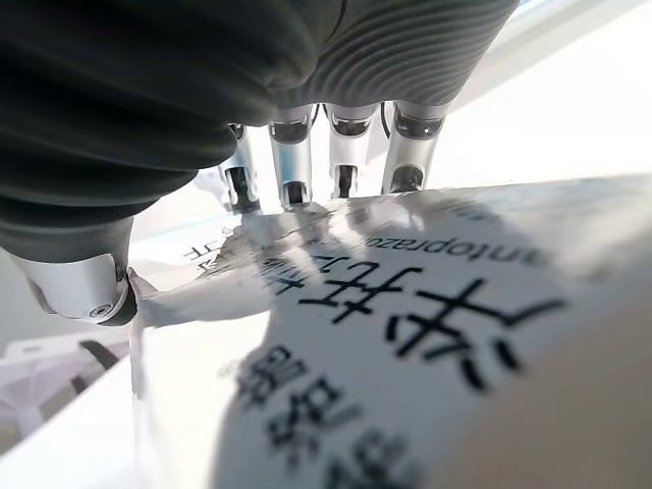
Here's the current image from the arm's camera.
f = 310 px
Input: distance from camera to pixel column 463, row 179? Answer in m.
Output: 0.725 m.
